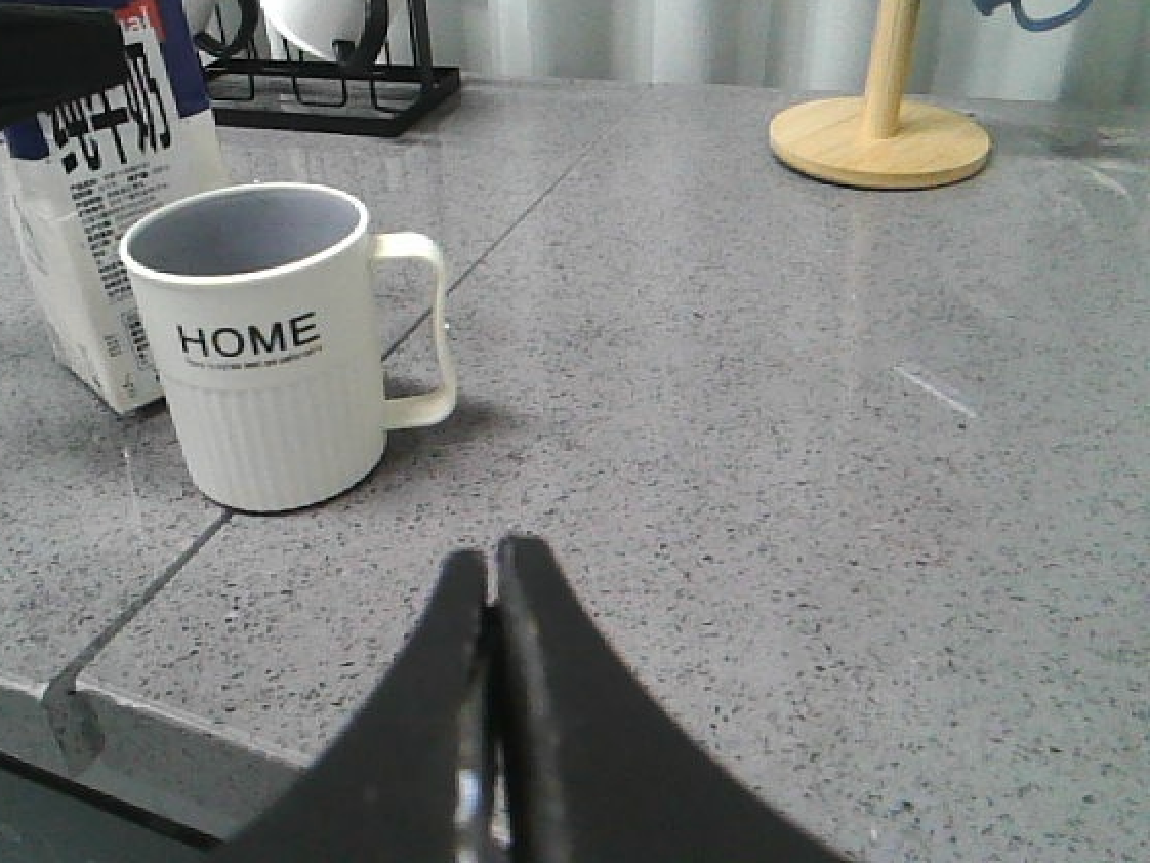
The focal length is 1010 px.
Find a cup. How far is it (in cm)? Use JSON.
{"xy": [261, 359], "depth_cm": 32.8}
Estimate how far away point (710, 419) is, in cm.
39.7
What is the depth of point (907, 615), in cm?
30.4
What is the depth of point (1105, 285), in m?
0.470
